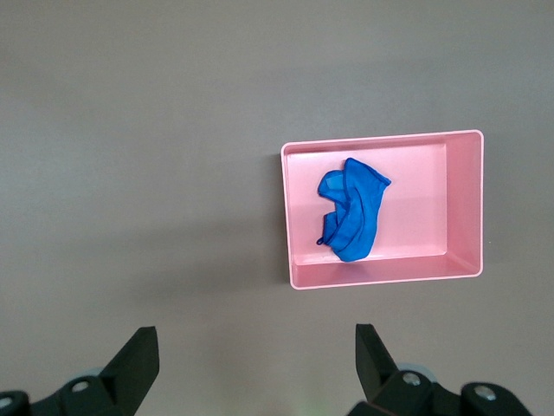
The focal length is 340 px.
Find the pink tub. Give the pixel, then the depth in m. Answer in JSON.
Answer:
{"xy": [463, 204], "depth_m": 0.586}

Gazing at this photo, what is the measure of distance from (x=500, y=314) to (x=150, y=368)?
0.74 meters

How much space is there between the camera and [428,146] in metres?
0.62

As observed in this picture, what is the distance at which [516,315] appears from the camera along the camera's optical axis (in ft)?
2.19

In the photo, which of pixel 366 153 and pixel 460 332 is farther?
pixel 460 332

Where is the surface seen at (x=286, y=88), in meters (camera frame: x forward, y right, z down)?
(0.610, 0.013, -0.220)

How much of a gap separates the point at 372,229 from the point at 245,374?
0.40 m

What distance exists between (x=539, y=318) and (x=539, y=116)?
39.7cm

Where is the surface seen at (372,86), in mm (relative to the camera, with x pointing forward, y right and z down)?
(608, 171, -224)

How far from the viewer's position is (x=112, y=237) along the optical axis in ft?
2.13

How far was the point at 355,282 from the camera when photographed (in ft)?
1.87

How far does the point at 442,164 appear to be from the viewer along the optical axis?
2.054 feet

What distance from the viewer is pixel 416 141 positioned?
0.62 m

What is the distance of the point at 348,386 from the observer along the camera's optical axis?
27.22 inches

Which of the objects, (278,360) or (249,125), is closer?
(249,125)

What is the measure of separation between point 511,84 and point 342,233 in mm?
411

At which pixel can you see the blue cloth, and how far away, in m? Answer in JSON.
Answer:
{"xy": [351, 213], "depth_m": 0.611}

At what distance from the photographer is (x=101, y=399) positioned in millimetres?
97
